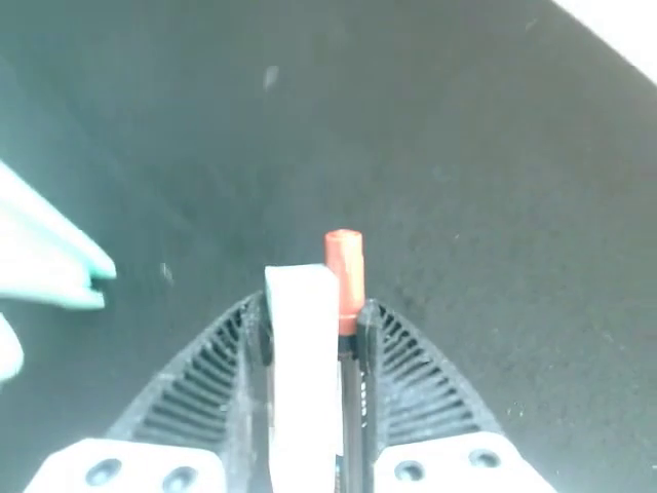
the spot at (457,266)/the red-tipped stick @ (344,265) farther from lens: the spot at (457,266)
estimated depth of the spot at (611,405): 252 mm
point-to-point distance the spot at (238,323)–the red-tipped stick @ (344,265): 31 mm
